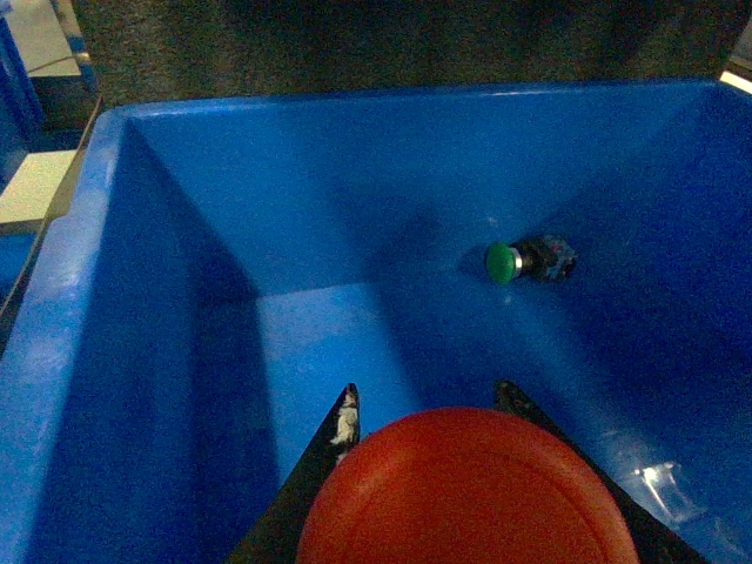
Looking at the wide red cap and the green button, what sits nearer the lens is the wide red cap.
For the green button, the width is 1.4 in.
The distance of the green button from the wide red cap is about 14.9 in.
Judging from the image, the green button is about 3.2 in long.
